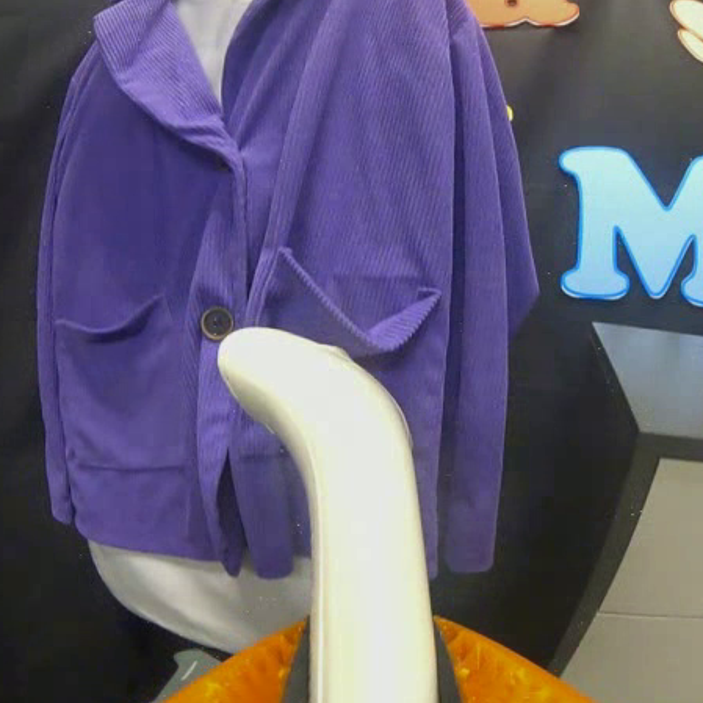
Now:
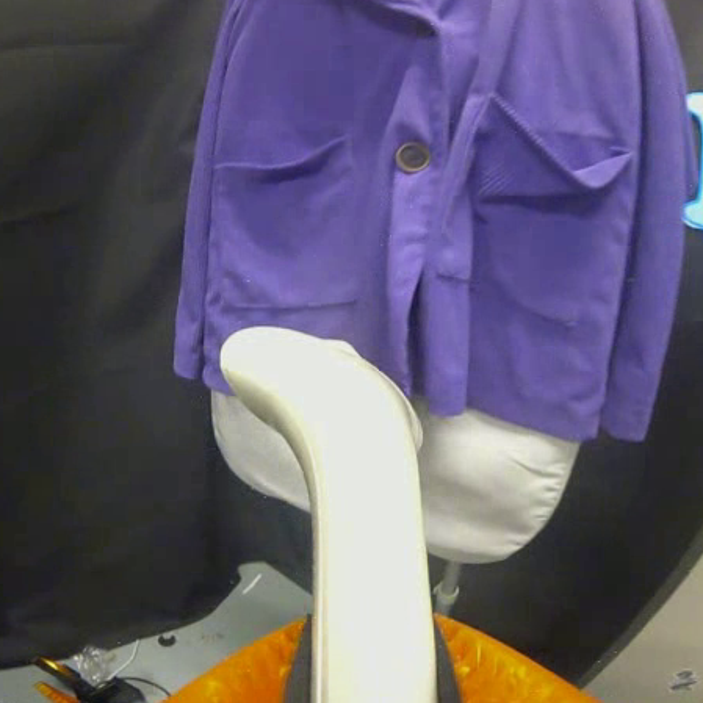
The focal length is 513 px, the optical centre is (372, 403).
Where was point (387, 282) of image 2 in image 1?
[197, 464]
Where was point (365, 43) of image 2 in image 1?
[174, 177]
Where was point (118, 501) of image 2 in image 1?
[42, 603]
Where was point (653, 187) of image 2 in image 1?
[470, 324]
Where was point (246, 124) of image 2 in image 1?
[76, 274]
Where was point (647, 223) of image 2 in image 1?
[464, 366]
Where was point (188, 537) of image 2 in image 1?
[113, 638]
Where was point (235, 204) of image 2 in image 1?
[75, 361]
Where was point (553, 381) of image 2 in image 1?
hidden
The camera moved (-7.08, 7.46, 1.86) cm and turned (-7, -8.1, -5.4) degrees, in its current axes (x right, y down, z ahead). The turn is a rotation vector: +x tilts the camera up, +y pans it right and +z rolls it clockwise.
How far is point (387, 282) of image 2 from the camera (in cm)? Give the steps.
Match in image 1: (197, 464)
Lens distortion: too large to triangulate
Depth by eye ≈ 29.1 cm
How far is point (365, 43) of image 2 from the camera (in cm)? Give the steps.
Match in image 1: (174, 177)
Lens distortion: too large to triangulate
Depth by eye ≈ 27.2 cm
